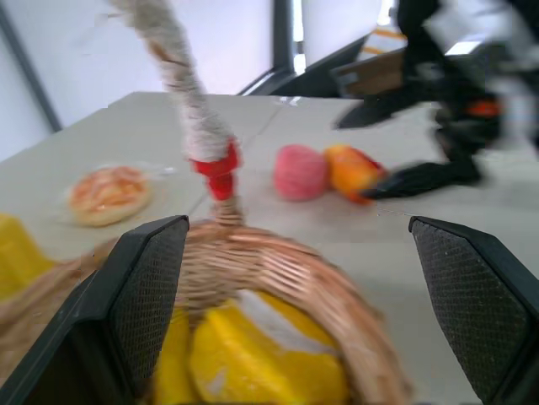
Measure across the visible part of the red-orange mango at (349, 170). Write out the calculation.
Actual size ≈ 5.0 cm
Edge pixels: (338, 192), (360, 151)
Apparent size = √((360 - 338)² + (192 - 151)²) = 47 px
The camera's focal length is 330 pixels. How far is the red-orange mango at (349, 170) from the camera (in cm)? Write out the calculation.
Distance from the camera = focal length · actual size / apparent size = 330 · 5.0 / 47 = 35.1 cm
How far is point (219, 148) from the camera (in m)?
0.154
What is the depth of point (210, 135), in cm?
14.9
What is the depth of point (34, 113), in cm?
75.5
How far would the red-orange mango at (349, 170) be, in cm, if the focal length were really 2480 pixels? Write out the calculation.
Distance from the camera = focal length · actual size / apparent size = 2480 · 5.0 / 47 = 263.8 cm
